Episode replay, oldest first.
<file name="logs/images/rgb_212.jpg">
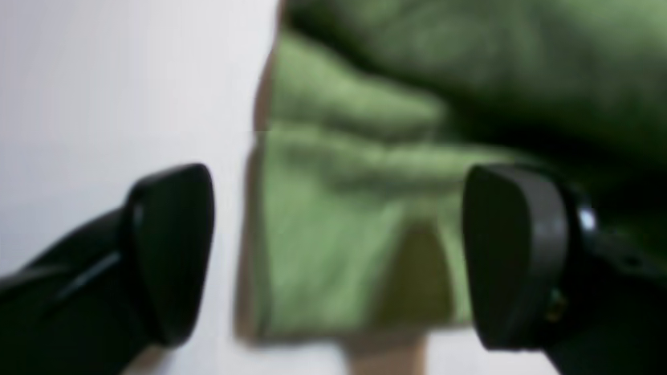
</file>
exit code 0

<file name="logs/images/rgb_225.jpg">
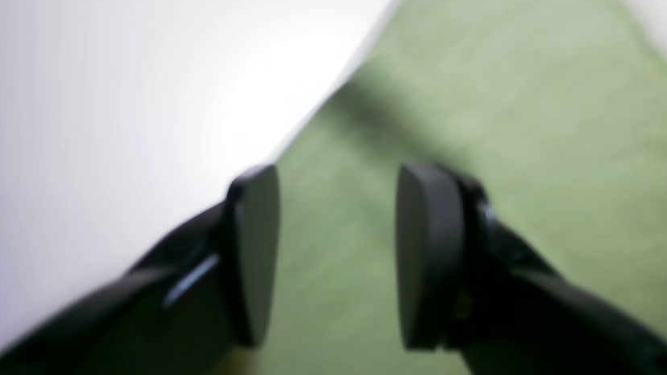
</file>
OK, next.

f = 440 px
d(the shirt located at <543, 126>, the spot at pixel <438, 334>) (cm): 20
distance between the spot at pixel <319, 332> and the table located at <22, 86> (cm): 13
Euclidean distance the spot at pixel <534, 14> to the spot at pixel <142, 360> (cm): 29
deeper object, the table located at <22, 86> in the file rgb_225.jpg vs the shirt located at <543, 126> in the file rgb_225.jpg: shirt
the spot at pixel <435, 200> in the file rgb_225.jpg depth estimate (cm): 9
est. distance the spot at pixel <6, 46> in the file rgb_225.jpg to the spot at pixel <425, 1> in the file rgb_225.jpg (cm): 19
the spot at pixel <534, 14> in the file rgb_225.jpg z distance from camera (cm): 27
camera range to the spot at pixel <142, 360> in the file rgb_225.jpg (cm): 6
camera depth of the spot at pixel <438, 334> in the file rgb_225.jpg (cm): 9
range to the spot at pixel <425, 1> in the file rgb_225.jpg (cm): 23
